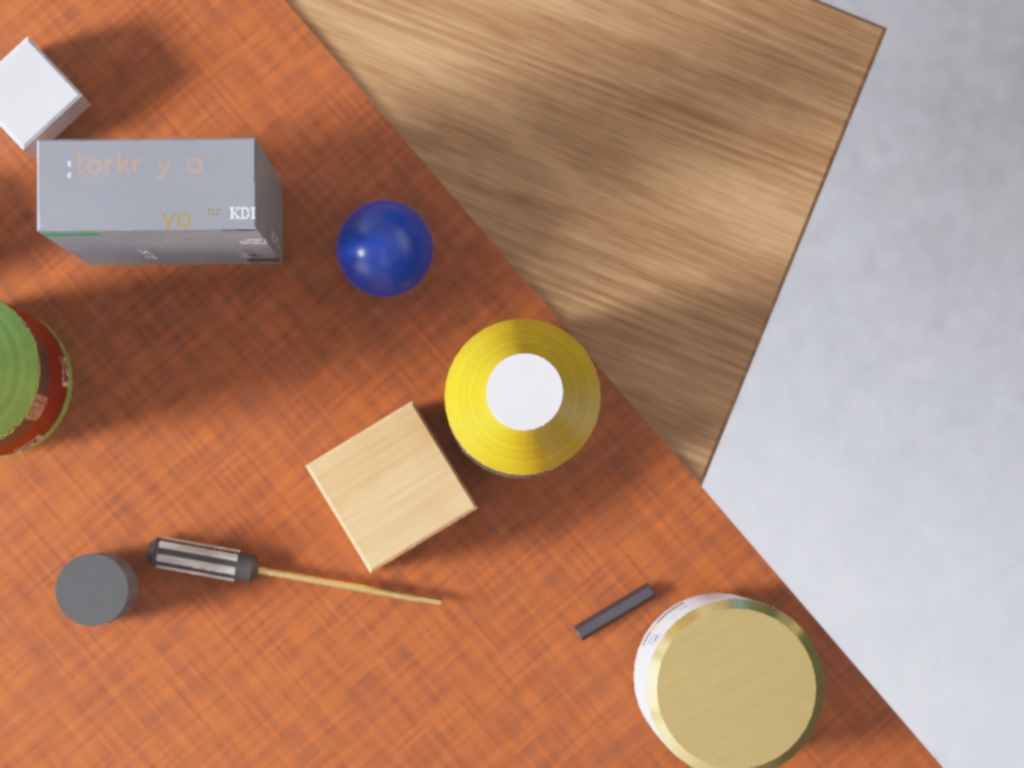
> Depth to the ball @ (385, 248), please. Answer in feet. Reply in plain English.
It's roughly 4.7 ft from the lens.
> Which is the closer of the two, the surface at (786, 563) or the surface at (42, 153)? Reply in plain English.
The closer one is the surface at (42, 153).
> the camera and the screwdriver @ (246, 567) more than 8 ft apart?
Nope.
> Give me the range from the camera to the surface at (786, 138). Answer in feet. Reply in plain English.
I'd estimate 4.9 ft.
> What's the depth of the block @ (35, 97) in this frame, in feet? Reply in plain English.
Estimated at 4.7 ft.
> Depth estimate for the surface at (802, 718), please. Answer in feet. Reply in plain English.
Roughly 4.4 ft from the viewpoint.
